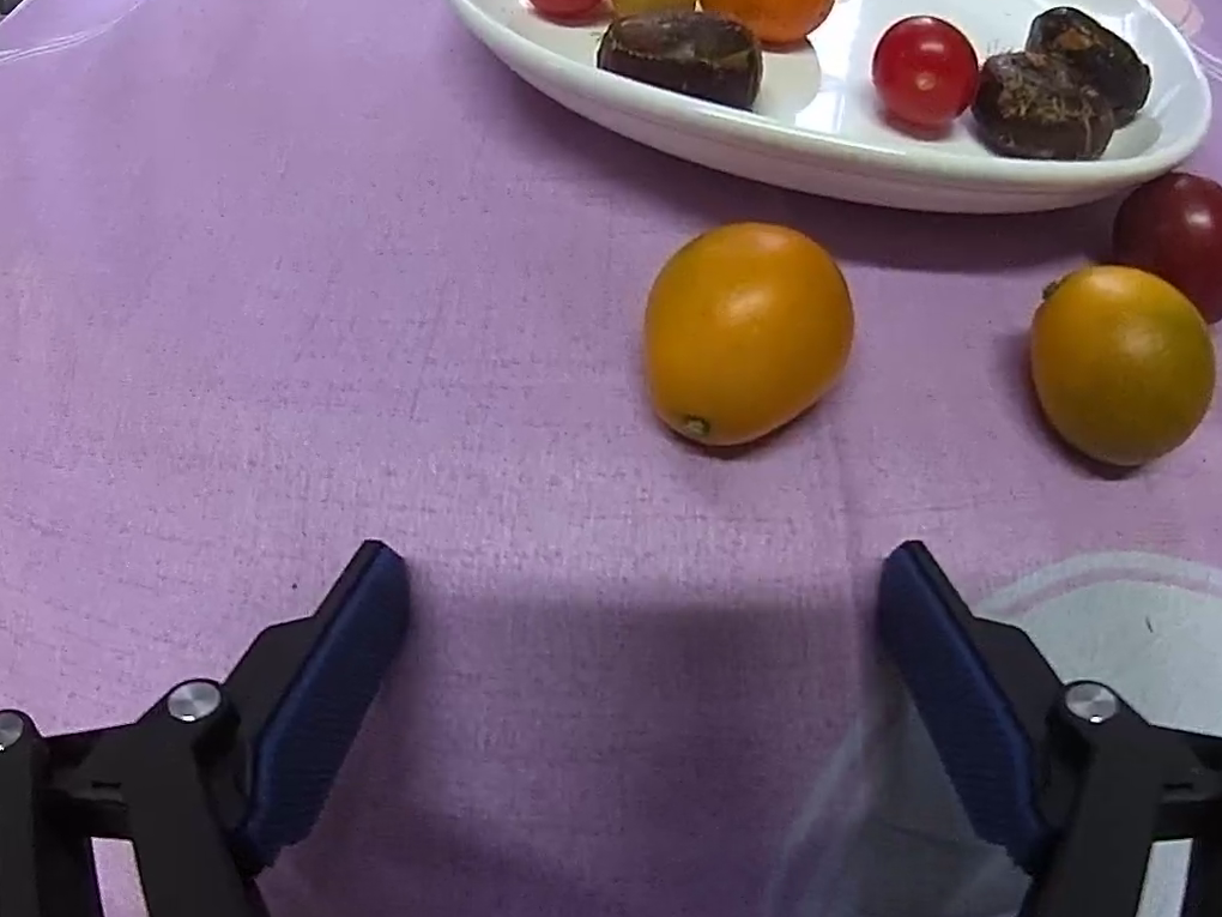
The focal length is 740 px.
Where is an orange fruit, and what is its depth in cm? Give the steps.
Location: (748, 318)
Opposite edges: (748, 223), (748, 441)
Size in the image = 441 - 223 = 218 px
Physical size ≈ 3.7 cm
Depth = focal length * physical size / size in the image = 740 * 3.7 / 218 = 12.6 cm
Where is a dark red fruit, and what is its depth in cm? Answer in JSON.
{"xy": [921, 64], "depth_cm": 16.5}
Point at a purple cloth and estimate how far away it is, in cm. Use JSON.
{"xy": [229, 275], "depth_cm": 15.6}
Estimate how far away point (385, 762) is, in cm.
9.8
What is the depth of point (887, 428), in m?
0.14
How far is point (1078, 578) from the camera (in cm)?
11.7
